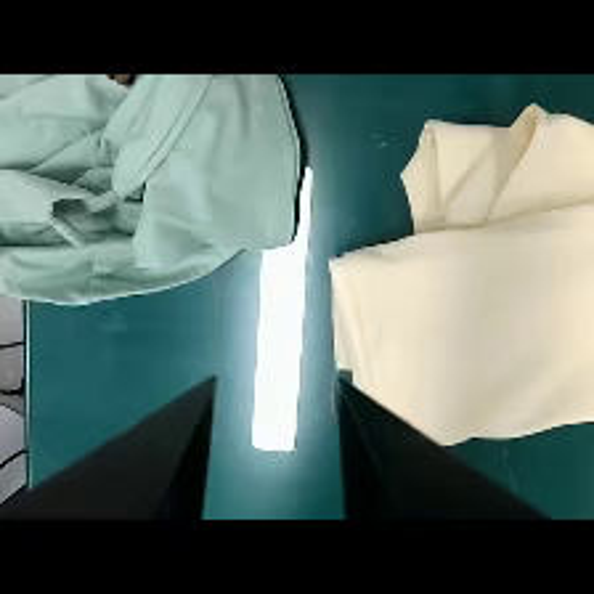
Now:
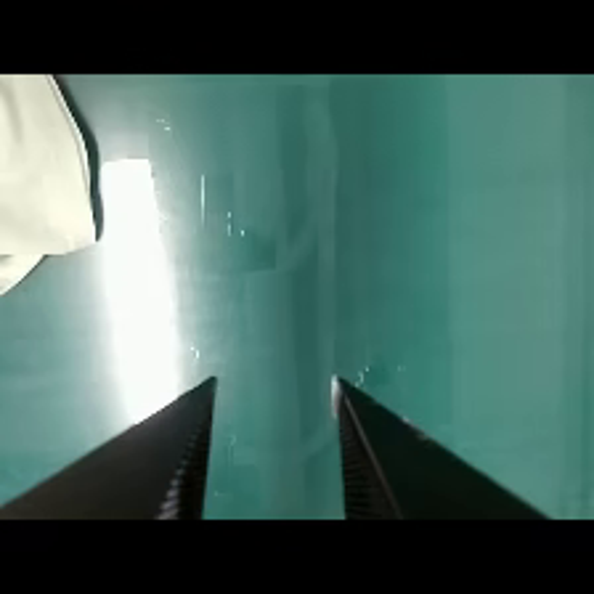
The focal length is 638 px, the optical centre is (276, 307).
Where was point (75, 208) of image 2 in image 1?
[280, 206]
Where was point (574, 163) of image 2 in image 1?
out of view
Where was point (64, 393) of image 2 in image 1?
[236, 379]
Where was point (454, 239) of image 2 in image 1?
out of view
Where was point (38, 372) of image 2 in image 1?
[216, 354]
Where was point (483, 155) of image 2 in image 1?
out of view
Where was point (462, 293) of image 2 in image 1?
out of view
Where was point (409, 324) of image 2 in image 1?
out of view
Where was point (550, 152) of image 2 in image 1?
out of view
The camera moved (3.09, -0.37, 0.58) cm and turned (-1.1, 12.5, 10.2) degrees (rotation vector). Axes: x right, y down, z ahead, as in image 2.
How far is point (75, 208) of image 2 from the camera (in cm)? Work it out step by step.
Match in image 1: (280, 206)
Lens distortion: small
With the camera's turn undone = (280, 206) rotated by (1.1, -12.5, -10.2) degrees = (119, 204)
Shift in x = 119 - 75 = 44 px
Pixels from centre = 119 - 276 = -157 px
Depth = (focal length × move right - pixels from centre × move ahead) / shift = (638 × 3.09 - (-157) × 0.58) / 44 = (1971.42 - (-91.06)) / 44 = 2062.48 / 44 = 46.9 cm
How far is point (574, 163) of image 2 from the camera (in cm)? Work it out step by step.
Match in image 1: out of view, so can't triangulate
Depth ≈ 50.2 cm
